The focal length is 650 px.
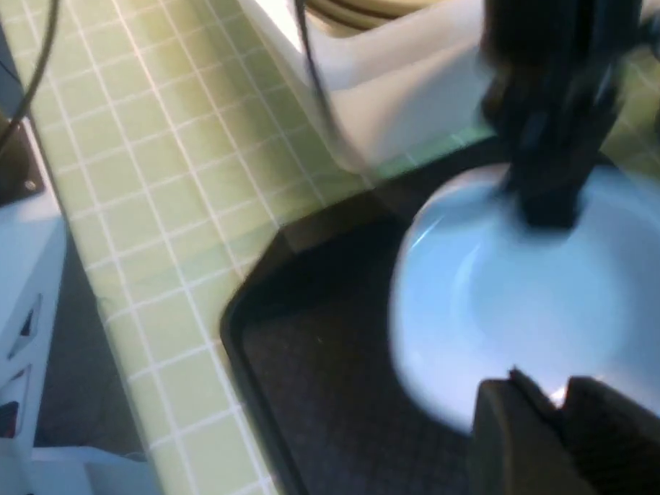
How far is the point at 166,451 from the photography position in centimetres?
41.5

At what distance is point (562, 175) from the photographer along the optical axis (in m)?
0.317

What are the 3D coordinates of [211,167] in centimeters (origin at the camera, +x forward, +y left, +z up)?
(52.3, 9.5, 6.4)

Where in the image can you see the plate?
(544, 308)

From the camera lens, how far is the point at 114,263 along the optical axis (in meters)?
0.484

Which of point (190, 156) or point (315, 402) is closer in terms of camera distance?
point (315, 402)

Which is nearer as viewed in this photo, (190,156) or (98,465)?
(190,156)

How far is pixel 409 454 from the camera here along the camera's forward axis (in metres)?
0.408

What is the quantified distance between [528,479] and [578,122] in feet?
0.802

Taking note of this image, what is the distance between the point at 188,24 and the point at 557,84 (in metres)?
0.416

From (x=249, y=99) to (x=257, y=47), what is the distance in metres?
0.058

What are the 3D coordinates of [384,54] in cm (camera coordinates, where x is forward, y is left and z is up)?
(37.3, -3.1, 10.9)

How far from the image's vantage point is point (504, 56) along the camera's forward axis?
0.927ft

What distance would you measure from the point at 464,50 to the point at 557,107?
0.153 metres

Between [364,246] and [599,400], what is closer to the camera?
[599,400]

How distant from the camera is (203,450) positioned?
0.415m

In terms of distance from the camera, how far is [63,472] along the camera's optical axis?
25.36 inches

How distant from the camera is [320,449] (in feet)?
1.349
